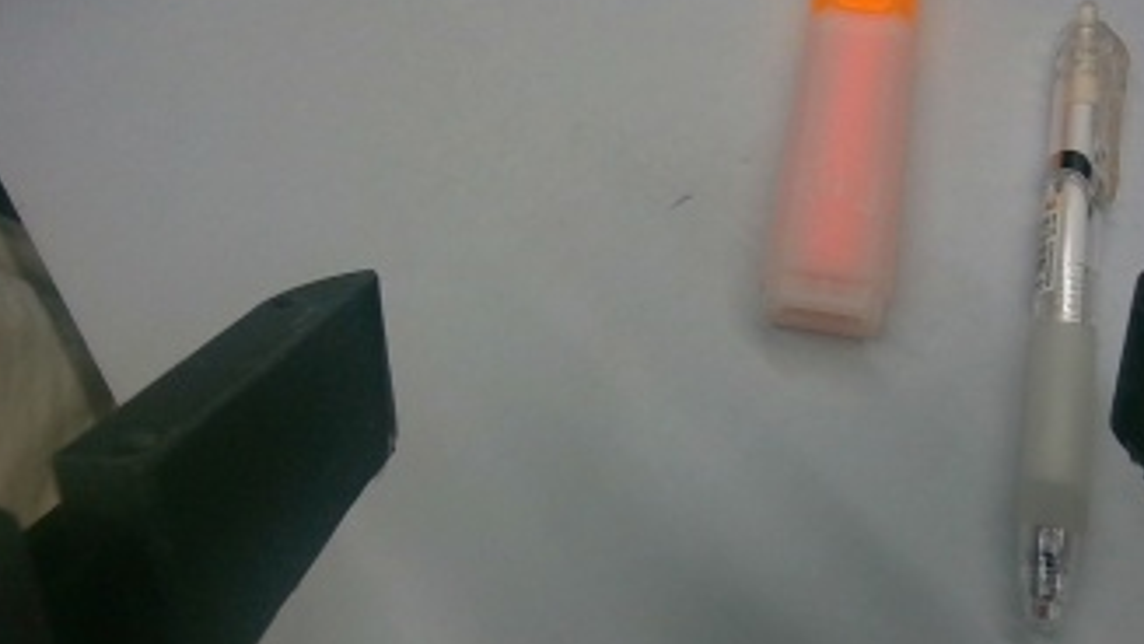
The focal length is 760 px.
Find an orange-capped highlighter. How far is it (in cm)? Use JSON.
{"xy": [830, 257], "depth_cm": 14.8}
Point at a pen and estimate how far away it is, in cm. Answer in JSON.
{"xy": [1089, 75], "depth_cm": 18.1}
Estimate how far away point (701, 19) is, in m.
0.207
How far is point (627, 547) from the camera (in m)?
0.136
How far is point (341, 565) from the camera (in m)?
0.137
